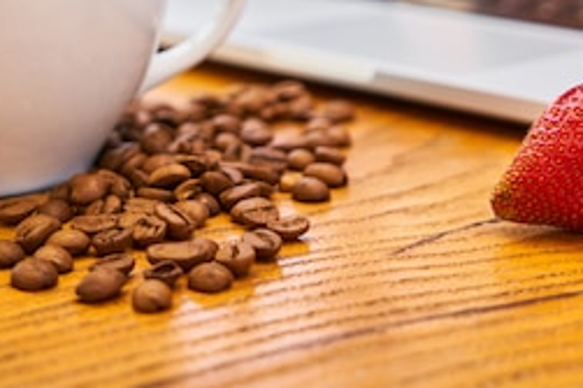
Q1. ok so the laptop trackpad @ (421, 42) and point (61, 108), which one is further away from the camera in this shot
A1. laptop trackpad @ (421, 42)

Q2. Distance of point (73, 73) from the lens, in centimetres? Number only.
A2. 57.8

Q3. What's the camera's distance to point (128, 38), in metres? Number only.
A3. 0.589

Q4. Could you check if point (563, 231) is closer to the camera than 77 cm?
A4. Yes

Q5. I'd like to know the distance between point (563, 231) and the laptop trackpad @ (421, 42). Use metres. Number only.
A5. 0.157

